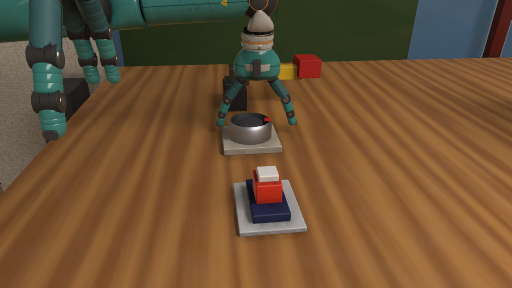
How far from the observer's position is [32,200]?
0.529 meters

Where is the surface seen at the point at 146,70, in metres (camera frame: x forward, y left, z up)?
(1.200, 0.372, 0.249)

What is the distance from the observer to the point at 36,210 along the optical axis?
50.7cm

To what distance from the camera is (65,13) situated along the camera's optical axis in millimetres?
339

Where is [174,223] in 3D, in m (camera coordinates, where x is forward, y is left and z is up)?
(0.483, 0.111, -0.109)

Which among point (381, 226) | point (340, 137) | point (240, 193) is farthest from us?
point (340, 137)

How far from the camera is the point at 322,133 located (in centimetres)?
75.0

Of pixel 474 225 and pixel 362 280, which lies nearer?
pixel 362 280

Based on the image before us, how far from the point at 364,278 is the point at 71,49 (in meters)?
1.020

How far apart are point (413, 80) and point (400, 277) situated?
859 millimetres

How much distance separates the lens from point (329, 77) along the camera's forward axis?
1137 millimetres

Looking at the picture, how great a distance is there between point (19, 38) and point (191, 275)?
19.00 inches

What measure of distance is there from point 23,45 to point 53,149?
1.752 feet

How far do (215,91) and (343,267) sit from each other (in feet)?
2.267

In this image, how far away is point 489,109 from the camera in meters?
0.885

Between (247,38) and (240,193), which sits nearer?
(240,193)

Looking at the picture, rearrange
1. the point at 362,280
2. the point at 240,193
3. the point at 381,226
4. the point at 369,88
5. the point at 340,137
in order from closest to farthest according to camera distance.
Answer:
1. the point at 362,280
2. the point at 381,226
3. the point at 240,193
4. the point at 340,137
5. the point at 369,88

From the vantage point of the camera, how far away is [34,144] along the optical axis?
3.790ft

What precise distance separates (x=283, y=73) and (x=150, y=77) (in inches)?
18.77

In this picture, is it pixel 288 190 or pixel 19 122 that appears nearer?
pixel 288 190

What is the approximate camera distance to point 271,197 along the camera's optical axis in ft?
1.585

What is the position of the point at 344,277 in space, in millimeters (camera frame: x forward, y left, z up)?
(400, -100, -151)

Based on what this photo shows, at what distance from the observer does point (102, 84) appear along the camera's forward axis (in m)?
1.054
